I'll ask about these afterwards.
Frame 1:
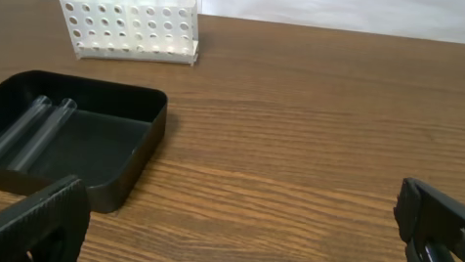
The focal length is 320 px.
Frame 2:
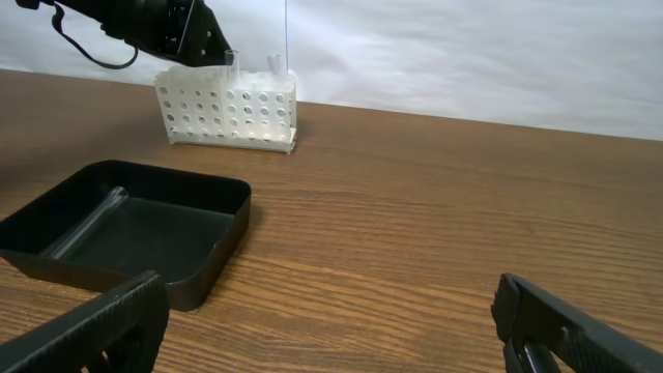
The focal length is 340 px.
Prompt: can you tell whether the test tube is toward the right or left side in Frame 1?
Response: left

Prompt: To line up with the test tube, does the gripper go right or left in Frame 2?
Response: left

